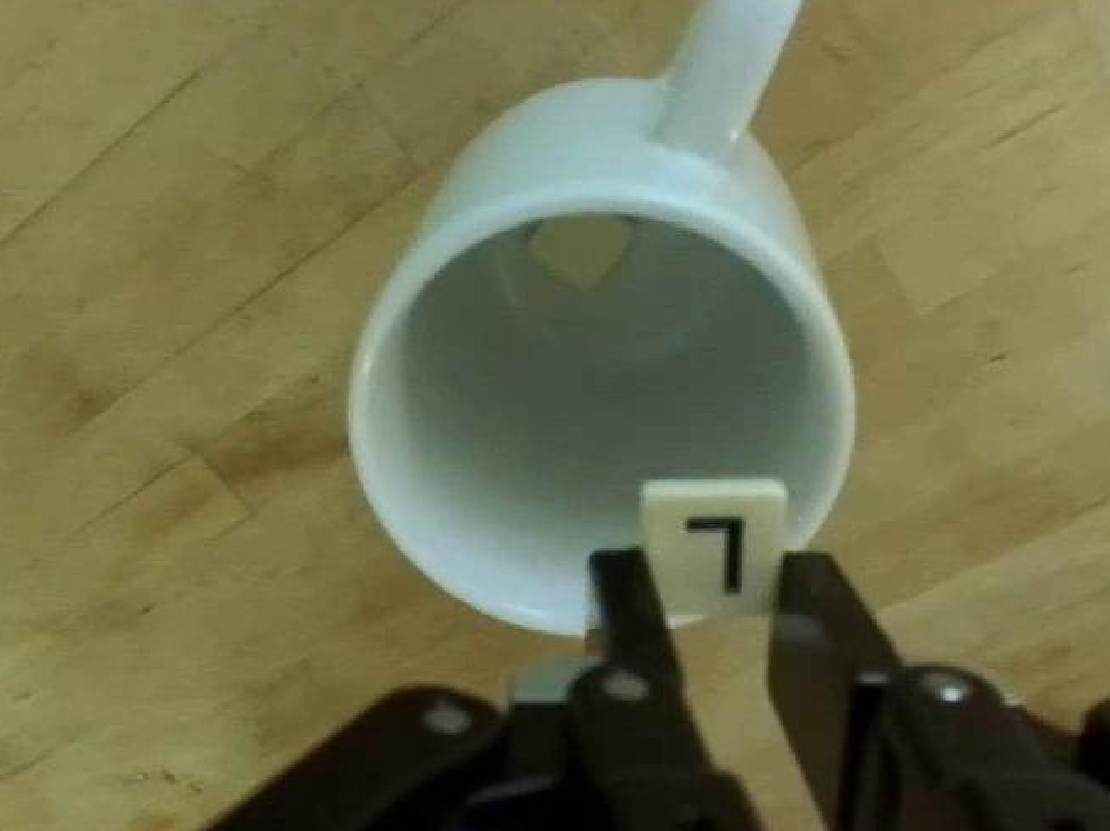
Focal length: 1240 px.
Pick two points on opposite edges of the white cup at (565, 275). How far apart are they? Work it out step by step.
True size: about 6.7 cm
Opposite edges: (382, 289), (816, 258)
Size in the image = sqrt((816 - 382)^2 + (289 - 258)^2) = 435 px
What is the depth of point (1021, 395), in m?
0.29
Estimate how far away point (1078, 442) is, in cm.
29.8
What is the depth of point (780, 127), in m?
0.27
